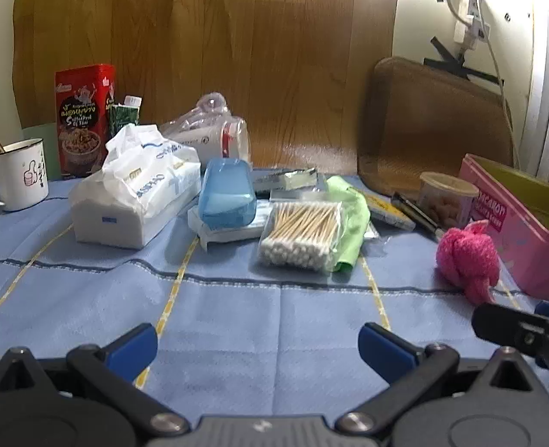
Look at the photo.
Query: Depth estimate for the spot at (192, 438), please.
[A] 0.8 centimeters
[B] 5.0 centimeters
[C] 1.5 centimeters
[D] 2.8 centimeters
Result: [B] 5.0 centimeters
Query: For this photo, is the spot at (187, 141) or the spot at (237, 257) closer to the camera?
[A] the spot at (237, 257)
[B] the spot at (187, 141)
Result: [A] the spot at (237, 257)
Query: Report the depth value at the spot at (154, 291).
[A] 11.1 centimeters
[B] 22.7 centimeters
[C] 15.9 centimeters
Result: [B] 22.7 centimeters
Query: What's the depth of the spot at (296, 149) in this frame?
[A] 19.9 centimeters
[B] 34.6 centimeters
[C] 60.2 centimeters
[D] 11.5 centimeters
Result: [C] 60.2 centimeters
